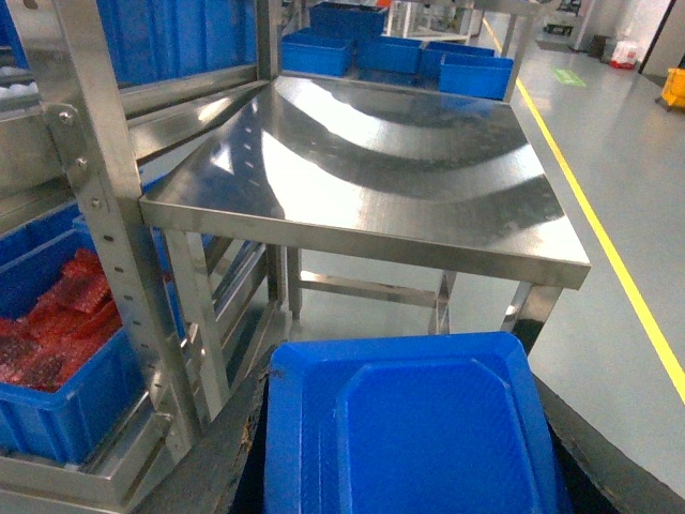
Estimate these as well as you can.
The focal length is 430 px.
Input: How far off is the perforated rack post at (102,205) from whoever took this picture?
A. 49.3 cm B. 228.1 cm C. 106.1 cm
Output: A
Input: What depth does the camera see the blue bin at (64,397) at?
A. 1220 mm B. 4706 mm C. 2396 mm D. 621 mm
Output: D
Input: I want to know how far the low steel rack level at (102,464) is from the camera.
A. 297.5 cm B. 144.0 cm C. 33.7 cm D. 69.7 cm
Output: D
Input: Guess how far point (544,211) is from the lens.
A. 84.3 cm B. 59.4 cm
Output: B
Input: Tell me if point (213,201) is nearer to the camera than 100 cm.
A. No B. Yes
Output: B
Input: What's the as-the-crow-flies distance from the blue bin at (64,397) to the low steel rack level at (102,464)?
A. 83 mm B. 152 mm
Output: B
